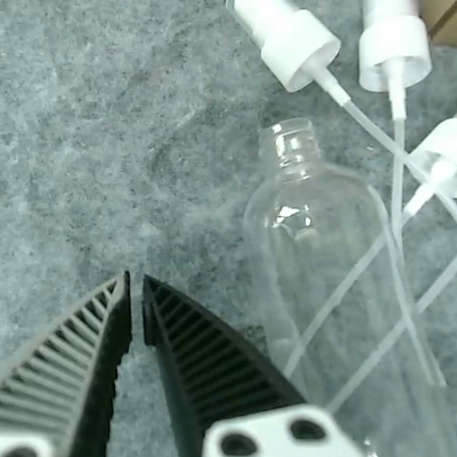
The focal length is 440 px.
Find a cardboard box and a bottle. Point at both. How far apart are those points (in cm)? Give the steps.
Cardboard box: at (456, 22), depth: about 15.3 cm
Bottle: at (314, 220), depth: about 14.5 cm
Offset across the image: about 8.6 cm
Depth offset = 15.3 - 14.5 = 0.8 cm
Straight-line distance = sqrt(offset across the image^2 + depth offset^2) = sqrt(8.6^2 + 0.8^2) = 8.6 cm
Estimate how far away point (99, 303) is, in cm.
11.7
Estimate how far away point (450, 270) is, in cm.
14.7
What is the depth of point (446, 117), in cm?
15.8
